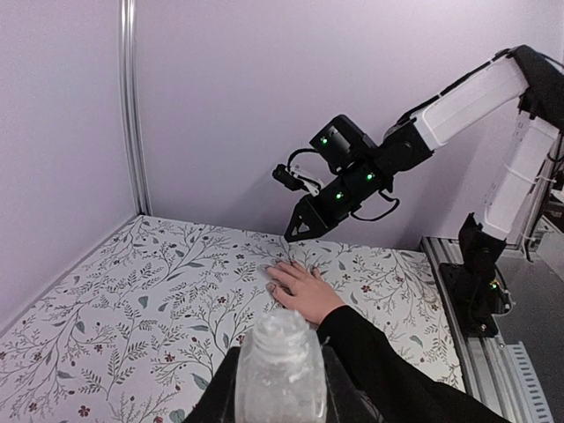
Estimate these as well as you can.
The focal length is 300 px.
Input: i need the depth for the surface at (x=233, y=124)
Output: About 653 millimetres.
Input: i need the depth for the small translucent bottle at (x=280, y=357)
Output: About 67 millimetres.
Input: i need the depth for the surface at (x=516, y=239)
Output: About 606 millimetres.
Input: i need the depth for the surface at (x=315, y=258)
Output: About 587 millimetres.
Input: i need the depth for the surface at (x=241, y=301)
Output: About 472 millimetres.
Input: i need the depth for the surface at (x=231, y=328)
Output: About 418 millimetres.
